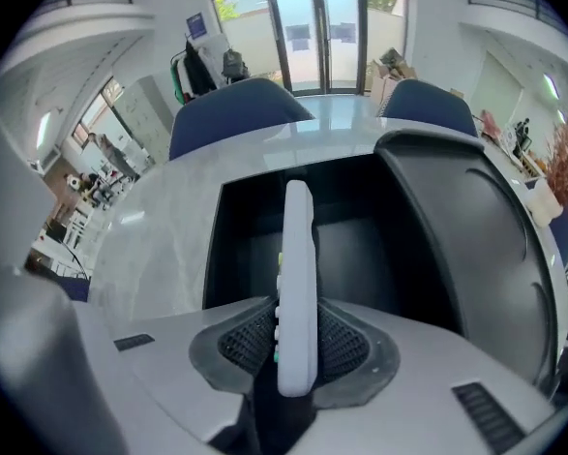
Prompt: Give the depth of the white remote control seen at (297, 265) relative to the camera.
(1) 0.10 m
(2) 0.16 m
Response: (1) 0.10 m

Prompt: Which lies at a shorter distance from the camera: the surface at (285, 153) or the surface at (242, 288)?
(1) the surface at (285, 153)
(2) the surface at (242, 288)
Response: (2) the surface at (242, 288)

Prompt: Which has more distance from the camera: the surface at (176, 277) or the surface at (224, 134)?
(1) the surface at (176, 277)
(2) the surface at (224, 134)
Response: (2) the surface at (224, 134)

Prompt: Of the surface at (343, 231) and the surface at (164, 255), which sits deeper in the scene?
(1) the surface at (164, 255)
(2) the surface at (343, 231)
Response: (1) the surface at (164, 255)

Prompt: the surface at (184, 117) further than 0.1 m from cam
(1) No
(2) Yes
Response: (2) Yes

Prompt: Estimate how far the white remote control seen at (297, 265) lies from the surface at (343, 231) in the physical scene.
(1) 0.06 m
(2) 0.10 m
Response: (1) 0.06 m

